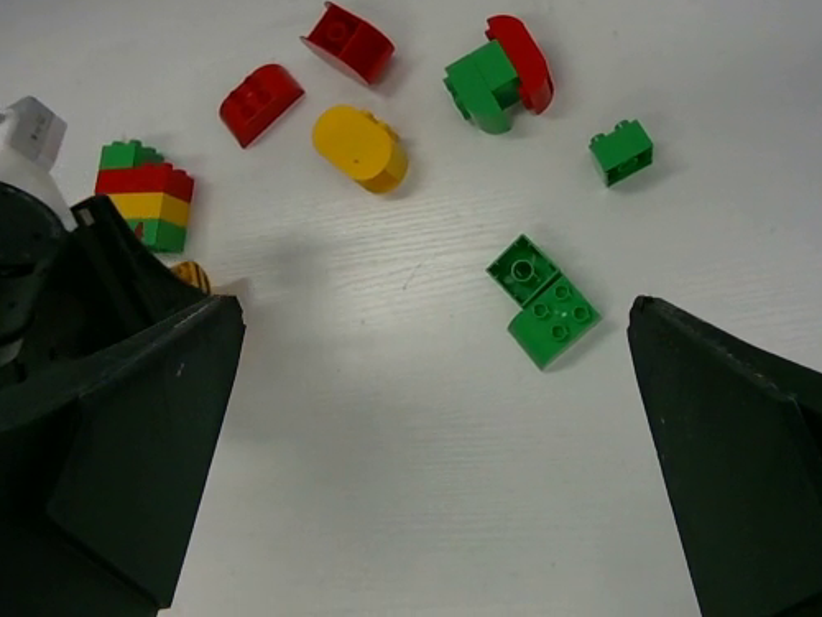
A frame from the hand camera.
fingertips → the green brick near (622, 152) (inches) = 9.9
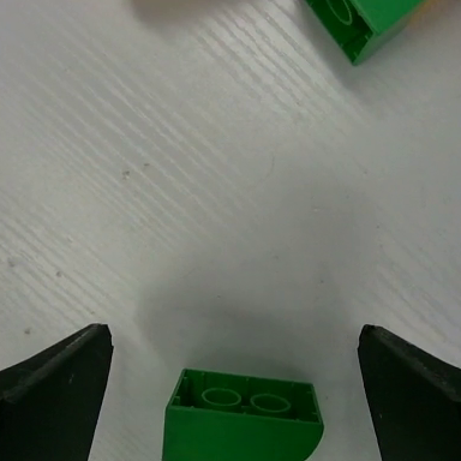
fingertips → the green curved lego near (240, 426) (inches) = 1.1
